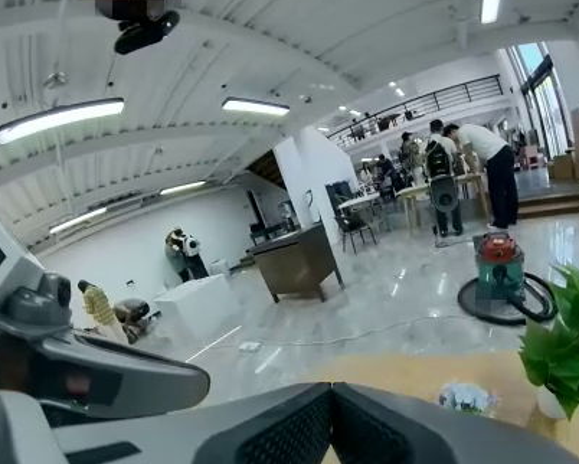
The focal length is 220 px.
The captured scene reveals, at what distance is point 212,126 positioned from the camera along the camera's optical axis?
12.034ft

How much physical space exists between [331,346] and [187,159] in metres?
4.67

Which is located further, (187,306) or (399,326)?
(187,306)

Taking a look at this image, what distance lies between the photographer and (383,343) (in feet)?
3.85

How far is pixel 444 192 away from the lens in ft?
7.53

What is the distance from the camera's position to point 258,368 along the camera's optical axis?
4.870ft

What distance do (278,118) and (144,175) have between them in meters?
2.93

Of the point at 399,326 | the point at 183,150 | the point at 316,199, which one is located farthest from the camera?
the point at 316,199

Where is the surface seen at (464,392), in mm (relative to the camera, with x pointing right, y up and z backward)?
(320, -293, -250)

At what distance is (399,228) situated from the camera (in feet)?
12.54

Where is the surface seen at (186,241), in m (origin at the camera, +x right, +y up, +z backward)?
(-2.471, -0.166, -5.177)

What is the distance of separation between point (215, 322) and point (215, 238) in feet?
12.44

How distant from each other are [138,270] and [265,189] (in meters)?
3.91

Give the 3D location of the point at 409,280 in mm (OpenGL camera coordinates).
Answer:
(1142, -436, -1829)

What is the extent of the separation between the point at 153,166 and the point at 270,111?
2.57 meters

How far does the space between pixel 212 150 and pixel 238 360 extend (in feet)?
14.12

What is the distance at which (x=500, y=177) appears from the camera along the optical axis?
1.88 metres

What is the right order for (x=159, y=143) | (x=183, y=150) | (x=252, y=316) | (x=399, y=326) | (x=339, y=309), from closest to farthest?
1. (x=399, y=326)
2. (x=339, y=309)
3. (x=252, y=316)
4. (x=159, y=143)
5. (x=183, y=150)

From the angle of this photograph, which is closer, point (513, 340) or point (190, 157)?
point (513, 340)

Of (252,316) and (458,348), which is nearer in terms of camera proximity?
(458,348)

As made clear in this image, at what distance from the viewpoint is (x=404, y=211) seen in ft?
12.60

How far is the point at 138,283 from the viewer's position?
15.855ft

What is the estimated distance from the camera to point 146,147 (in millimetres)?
3381
